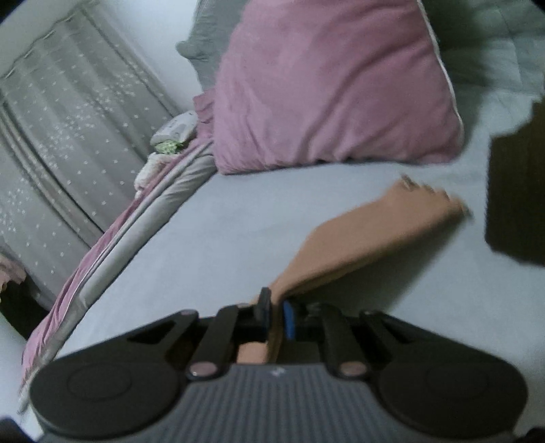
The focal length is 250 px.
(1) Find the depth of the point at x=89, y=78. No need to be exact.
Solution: 1.47 meters
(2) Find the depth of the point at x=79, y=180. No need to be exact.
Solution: 1.64 meters
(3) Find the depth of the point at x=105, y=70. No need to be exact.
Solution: 1.53 meters
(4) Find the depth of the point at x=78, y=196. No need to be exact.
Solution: 1.66 meters
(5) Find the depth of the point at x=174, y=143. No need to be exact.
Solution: 1.44 meters
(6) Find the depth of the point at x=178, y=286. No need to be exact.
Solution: 0.34 meters
